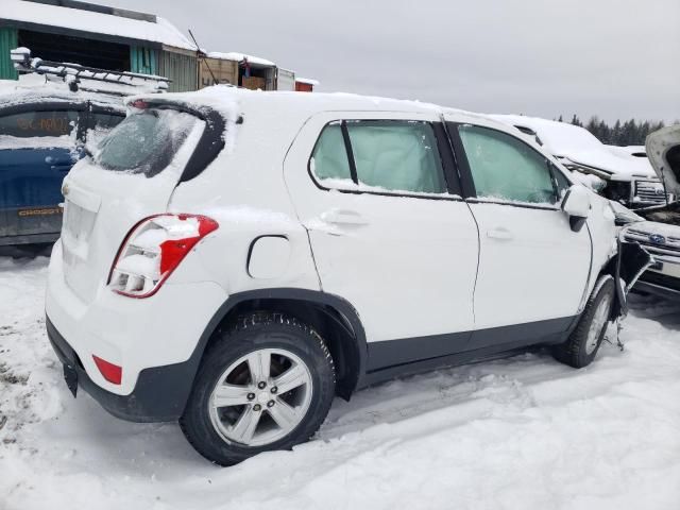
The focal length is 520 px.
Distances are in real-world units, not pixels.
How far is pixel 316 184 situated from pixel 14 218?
12.9 feet

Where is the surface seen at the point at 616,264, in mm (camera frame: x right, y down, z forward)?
(2146, 70, 4055)

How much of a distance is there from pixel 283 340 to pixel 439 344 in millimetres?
994

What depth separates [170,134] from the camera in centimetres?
239

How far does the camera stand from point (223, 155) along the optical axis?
2.31m

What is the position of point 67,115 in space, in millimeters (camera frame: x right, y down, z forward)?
(-2761, -1415, 5297)

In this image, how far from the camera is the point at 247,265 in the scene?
2254 mm

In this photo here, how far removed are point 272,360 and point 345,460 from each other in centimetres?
60

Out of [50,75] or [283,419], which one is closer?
[283,419]

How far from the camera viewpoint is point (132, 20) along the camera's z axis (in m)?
17.1

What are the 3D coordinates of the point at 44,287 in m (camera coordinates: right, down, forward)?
(-2.65, 0.29, 4.68)

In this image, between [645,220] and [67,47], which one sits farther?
[67,47]

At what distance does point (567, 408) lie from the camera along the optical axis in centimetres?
315

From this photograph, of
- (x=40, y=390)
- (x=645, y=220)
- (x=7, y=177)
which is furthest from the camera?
(x=645, y=220)

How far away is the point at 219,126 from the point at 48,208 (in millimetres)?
3672

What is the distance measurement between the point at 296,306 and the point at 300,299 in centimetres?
16

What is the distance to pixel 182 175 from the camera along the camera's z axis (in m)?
2.22

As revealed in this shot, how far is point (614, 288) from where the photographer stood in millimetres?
4082

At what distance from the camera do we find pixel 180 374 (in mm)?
2211

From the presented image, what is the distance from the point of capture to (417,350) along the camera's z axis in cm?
289

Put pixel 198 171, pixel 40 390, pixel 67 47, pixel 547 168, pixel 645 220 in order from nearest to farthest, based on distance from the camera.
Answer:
pixel 198 171, pixel 40 390, pixel 547 168, pixel 645 220, pixel 67 47

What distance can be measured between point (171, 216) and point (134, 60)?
16451mm

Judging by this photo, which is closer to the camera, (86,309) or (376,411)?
(86,309)
